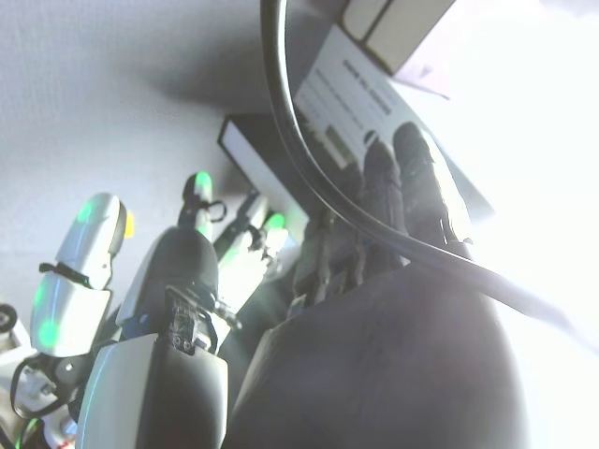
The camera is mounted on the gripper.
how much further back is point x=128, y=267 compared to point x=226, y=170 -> 14.0 centimetres
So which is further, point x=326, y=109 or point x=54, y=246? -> point x=54, y=246
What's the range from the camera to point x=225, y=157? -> 41.3 centimetres
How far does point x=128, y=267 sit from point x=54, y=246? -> 14.9 centimetres
